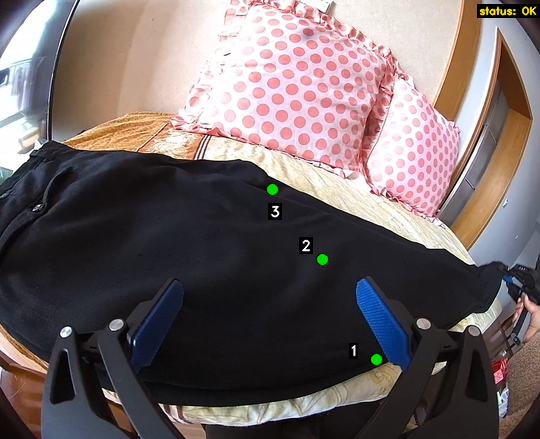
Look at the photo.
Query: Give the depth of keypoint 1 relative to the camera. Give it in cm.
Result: About 13 centimetres.
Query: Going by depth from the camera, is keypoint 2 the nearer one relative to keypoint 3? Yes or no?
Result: Yes.
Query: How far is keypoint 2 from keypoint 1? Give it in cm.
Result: About 11 centimetres.
